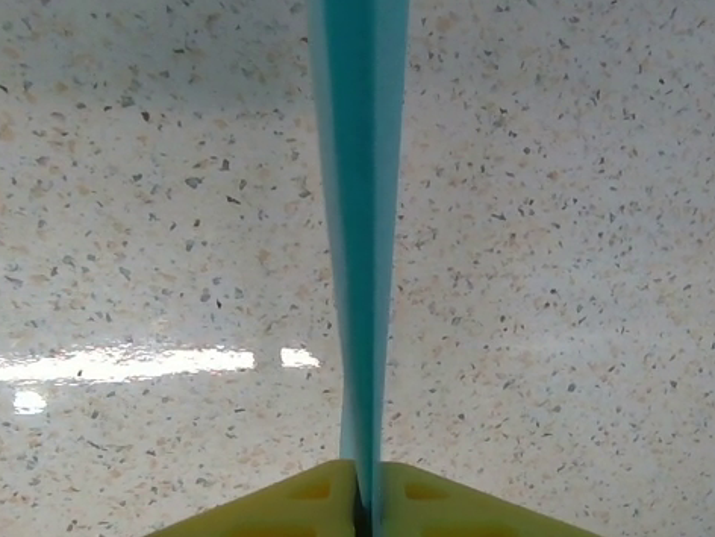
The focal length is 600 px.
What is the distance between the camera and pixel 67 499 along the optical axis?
18.8 cm

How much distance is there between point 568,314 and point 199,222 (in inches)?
5.36

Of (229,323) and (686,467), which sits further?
(686,467)

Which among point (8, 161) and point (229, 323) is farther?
point (229, 323)

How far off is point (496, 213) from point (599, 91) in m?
0.051

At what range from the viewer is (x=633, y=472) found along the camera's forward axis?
10.20 inches

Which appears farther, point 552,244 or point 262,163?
point 552,244

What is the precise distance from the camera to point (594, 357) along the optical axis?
22.9cm

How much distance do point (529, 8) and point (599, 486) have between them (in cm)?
19.7

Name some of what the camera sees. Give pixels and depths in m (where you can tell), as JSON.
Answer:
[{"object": "speckled table", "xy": [53, 126], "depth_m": 0.151}, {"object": "paper plane", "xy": [356, 126]}]

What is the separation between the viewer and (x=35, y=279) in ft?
0.534

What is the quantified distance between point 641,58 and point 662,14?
0.57 inches

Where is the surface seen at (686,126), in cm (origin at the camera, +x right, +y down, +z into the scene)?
(11.5, -4.9, 20.5)

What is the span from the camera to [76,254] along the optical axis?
6.43 inches

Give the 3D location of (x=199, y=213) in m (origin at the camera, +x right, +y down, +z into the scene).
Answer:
(-0.045, -0.016, 0.169)

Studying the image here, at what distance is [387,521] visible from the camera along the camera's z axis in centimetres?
7.0

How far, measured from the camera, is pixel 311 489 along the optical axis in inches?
3.14

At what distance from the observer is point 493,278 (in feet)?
0.669
